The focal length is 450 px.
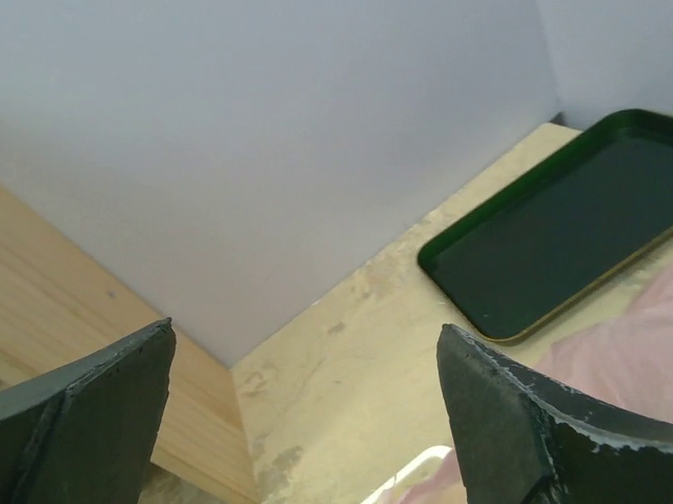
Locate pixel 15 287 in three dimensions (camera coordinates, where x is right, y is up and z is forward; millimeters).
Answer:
(-248, -27, 341)

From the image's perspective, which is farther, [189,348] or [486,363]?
[189,348]

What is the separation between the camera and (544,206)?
0.518 m

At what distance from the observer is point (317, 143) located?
0.520 metres

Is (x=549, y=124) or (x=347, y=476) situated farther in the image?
(x=549, y=124)

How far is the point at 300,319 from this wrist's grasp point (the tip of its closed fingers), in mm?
473

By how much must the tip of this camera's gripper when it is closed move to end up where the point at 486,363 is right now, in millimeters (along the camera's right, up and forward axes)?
(45, 0, -43)

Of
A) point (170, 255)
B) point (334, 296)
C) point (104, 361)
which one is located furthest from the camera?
point (334, 296)

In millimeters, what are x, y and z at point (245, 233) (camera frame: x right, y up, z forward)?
(-109, 22, 537)

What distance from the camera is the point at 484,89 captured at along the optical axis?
1.885ft

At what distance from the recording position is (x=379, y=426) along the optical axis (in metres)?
0.442

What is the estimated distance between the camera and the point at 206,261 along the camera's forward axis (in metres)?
0.533

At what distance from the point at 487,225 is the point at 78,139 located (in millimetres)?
450

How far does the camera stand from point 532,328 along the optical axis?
408 millimetres

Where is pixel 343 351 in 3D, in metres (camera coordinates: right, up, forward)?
(0.008, -0.118, 0.534)

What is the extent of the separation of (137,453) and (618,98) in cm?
62.3

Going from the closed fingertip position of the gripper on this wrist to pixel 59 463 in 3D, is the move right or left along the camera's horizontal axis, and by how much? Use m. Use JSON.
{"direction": "left", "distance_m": 0.041}

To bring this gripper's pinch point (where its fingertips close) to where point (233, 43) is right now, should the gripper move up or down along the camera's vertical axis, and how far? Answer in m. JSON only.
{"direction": "up", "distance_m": 0.230}

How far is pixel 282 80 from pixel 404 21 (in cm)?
15.2

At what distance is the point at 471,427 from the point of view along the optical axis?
0.112 m

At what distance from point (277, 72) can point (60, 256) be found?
281 mm

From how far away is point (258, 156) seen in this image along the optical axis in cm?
50.1

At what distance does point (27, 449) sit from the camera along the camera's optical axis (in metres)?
0.072

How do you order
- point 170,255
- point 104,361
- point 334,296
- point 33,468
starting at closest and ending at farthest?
point 33,468, point 104,361, point 170,255, point 334,296

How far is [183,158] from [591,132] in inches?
18.67

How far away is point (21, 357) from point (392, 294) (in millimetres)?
381

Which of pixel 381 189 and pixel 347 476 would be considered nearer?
pixel 347 476
